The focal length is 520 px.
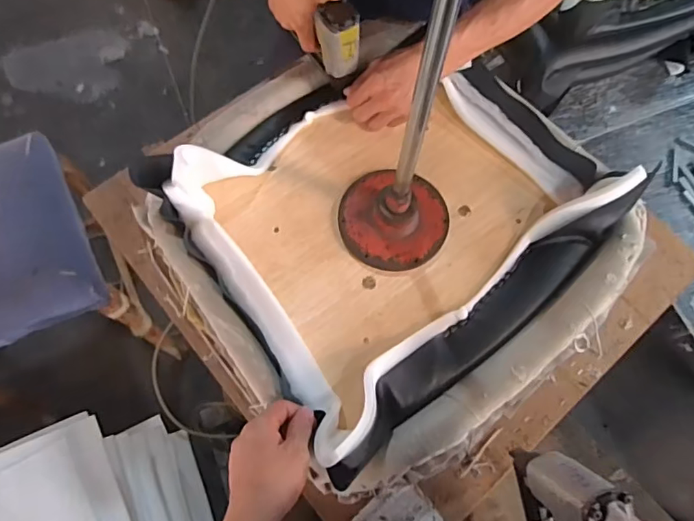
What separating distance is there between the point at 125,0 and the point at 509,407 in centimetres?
241.5

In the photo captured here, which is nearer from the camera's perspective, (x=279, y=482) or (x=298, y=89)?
(x=279, y=482)

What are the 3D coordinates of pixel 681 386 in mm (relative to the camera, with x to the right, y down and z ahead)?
(1031, 388, 1581)

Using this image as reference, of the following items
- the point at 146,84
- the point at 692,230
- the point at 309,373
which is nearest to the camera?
the point at 309,373

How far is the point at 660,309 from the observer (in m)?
0.715

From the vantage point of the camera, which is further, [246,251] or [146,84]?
[146,84]

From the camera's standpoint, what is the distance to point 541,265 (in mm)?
681

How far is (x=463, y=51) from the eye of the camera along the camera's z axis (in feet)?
2.385

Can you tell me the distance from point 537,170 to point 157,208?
1.709 feet

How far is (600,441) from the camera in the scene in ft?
5.431

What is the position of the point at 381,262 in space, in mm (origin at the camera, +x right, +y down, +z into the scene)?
(45, 3, 671)

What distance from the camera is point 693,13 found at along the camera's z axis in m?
1.062

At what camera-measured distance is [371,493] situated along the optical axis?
618 millimetres

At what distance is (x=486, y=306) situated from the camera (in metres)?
0.654

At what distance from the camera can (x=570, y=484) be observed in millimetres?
444

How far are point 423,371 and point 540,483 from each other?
7.38 inches

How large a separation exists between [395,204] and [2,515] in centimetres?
90.9

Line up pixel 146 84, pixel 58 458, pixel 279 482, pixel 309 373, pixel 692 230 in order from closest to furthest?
pixel 279 482, pixel 309 373, pixel 58 458, pixel 692 230, pixel 146 84

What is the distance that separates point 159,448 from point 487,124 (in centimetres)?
102.4

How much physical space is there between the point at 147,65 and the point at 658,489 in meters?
2.422

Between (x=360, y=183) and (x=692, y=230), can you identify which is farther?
(x=692, y=230)

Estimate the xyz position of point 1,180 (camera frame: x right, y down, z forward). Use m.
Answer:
(-0.745, -0.172, 1.127)

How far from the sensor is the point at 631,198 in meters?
0.648
